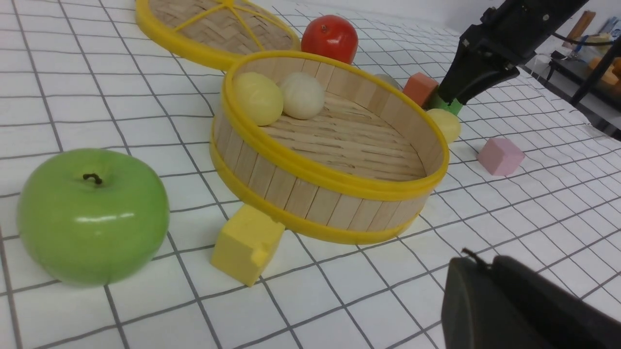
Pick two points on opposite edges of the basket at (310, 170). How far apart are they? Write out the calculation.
True size ~ 19.7 cm
Edges: (222, 86), (423, 206)
Apparent size = sqrt((423 - 222)**2 + (206 - 86)**2) = 234 px
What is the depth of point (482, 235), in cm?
43.5
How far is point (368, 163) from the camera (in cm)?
41.5
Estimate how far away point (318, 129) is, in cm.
43.3
